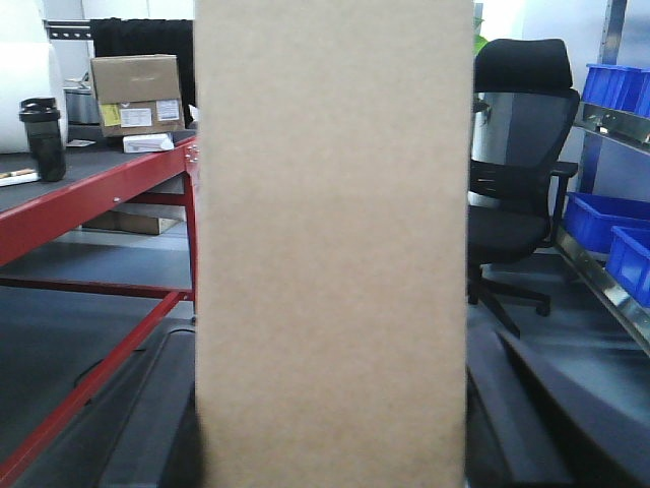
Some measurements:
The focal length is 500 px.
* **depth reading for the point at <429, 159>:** 3.2 in
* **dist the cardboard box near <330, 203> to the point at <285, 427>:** 1.5 in
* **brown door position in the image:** not in the image
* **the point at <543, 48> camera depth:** 83.9 in
